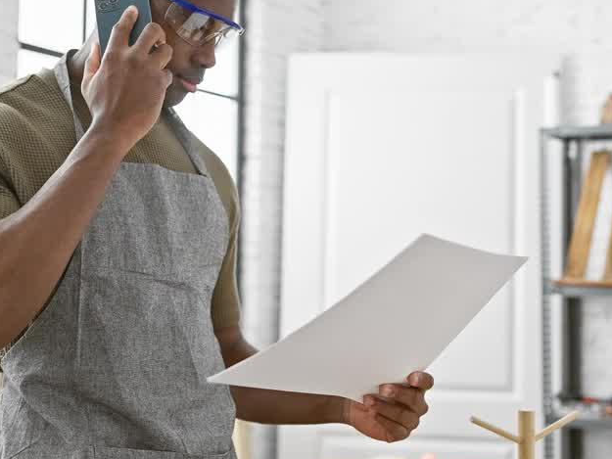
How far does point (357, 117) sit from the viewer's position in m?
4.48

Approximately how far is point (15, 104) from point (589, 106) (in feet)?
11.6

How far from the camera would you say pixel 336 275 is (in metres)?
4.46

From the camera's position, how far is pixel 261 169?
4562 mm

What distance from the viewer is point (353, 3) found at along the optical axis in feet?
16.3

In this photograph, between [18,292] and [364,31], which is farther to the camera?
[364,31]

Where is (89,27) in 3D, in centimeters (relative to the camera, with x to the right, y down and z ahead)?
(-76, -71, 359)

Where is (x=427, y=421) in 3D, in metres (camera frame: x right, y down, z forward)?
(0.51, 0.80, 4.35)

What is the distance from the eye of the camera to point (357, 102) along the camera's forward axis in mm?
4479

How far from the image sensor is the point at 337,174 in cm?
450

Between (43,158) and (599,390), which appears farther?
(599,390)

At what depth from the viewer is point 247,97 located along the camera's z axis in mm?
4597

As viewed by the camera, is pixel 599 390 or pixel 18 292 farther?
pixel 599 390

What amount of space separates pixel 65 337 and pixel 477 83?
3.33 m

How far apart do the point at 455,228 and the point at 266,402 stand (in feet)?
9.10

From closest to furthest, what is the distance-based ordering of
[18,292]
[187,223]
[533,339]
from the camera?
[18,292] → [187,223] → [533,339]

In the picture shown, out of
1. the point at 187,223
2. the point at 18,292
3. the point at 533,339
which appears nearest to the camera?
the point at 18,292

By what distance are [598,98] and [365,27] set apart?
45.4 inches

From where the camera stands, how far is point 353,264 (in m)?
4.44

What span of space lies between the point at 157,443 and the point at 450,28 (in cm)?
371

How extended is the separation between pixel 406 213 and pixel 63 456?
322 cm

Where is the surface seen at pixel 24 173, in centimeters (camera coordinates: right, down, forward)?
(-35, -7, 128)

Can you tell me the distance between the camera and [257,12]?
4576 millimetres
